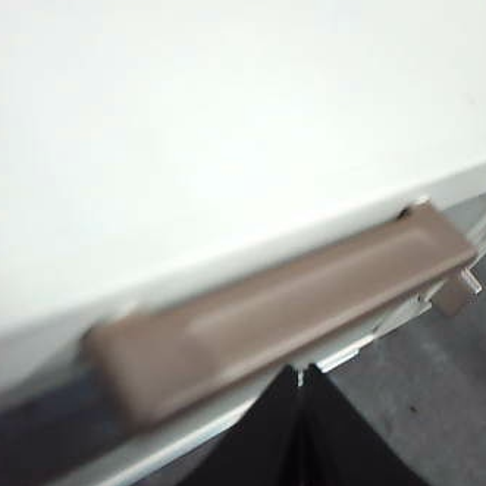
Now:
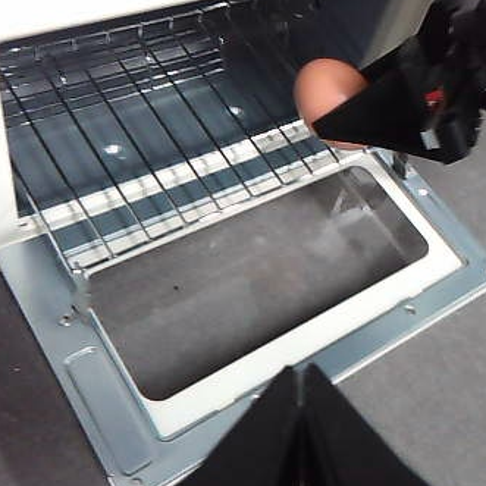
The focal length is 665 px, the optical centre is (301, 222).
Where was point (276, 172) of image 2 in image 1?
hidden
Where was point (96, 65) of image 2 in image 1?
hidden
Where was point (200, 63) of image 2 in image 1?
hidden
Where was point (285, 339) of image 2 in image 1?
out of view
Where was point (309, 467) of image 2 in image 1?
on the gripper
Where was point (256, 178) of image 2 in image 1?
hidden
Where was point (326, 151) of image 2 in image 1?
hidden
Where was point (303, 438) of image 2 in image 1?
on the gripper
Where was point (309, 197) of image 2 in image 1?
hidden
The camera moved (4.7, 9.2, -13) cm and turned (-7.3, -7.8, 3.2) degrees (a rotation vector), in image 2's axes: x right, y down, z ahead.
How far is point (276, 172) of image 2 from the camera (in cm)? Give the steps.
In image 1: hidden, so can't triangulate
Estimated depth ≈ 46.6 cm
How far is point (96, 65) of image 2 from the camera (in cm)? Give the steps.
In image 1: hidden, so can't triangulate
Estimated depth ≈ 50.2 cm
